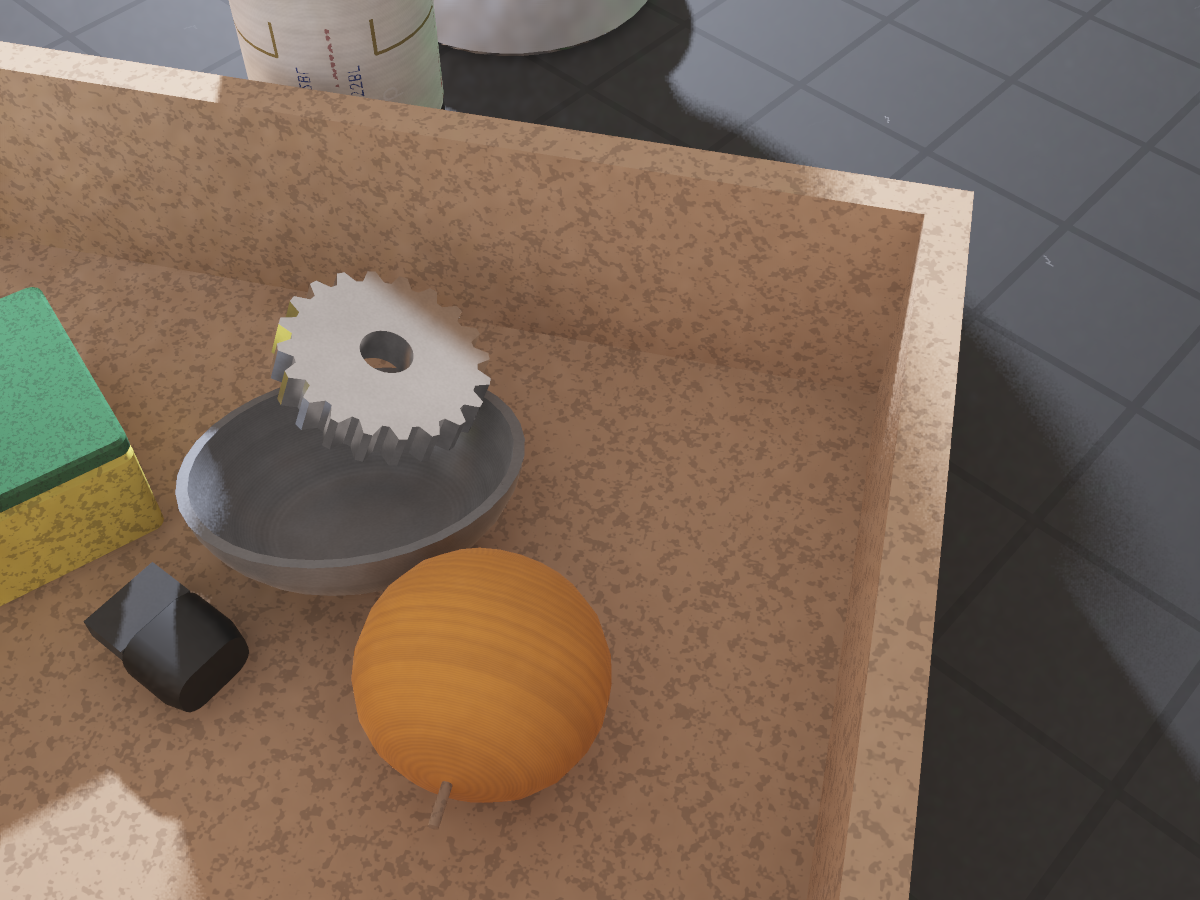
Measured in 3D, the distance from the gear at (365, 394) to the plug at (170, 639) is 78 mm.
Measured in 3D, the distance from the point at (102, 862) to the bowl at (341, 498) is 111 mm.
Measured in 3D, the distance from the point at (844, 886) to the point at (236, 327) is 267 mm.
Measured in 3D, the distance from the point at (503, 493) to the point at (43, 443) is 119 mm.
Measured in 3D, the distance from the point at (830, 543) to the point at (169, 356) is 209 mm.
